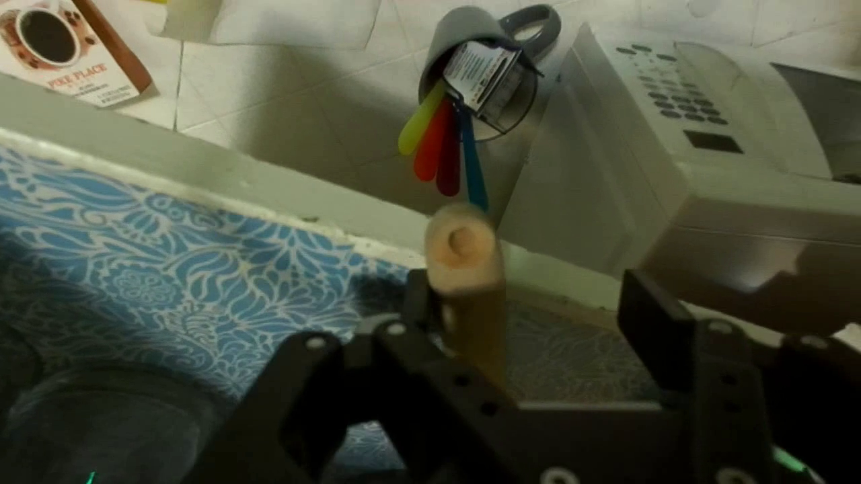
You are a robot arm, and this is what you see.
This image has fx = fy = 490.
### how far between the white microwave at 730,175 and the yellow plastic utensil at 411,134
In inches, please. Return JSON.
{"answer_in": 8.8}

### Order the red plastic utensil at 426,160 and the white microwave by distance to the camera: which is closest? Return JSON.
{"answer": "white microwave"}

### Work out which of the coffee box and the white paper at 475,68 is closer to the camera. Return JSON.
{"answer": "white paper"}

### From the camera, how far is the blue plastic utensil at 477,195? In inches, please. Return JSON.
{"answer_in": 16.5}

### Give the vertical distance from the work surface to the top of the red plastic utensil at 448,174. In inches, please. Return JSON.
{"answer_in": 6.1}

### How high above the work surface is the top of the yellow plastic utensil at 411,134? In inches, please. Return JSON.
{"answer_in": 5.5}

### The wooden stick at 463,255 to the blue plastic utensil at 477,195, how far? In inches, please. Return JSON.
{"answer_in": 11.0}

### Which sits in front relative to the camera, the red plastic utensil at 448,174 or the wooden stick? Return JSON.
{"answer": "wooden stick"}

